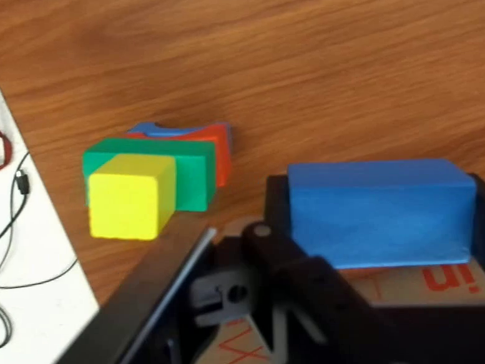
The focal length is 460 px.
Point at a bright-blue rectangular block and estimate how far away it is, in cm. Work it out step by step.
Position in the image: (384, 218)
Edges: (381, 161), (385, 267)
Size in the image = √((385 − 381)² + (267 − 161)²) = 106 px
True size ≈ 3.6 cm
Depth = focal length × true size ÷ size in the image = 460 × 3.6 ÷ 106 = 15.6 cm
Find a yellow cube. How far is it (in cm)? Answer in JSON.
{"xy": [131, 196], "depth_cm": 20.1}
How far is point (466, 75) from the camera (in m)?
0.30
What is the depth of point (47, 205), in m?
1.18
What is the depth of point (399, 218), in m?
0.15
